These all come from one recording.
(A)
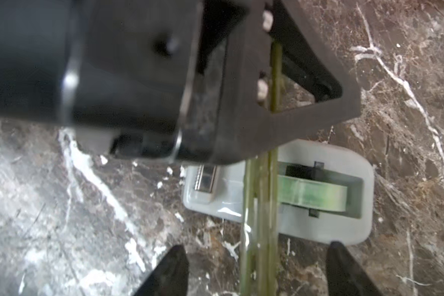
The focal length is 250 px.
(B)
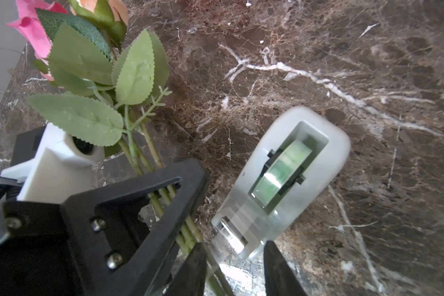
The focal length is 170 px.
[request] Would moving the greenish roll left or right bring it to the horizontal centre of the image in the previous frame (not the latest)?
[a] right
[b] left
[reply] b
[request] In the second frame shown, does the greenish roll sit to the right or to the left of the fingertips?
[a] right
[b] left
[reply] a
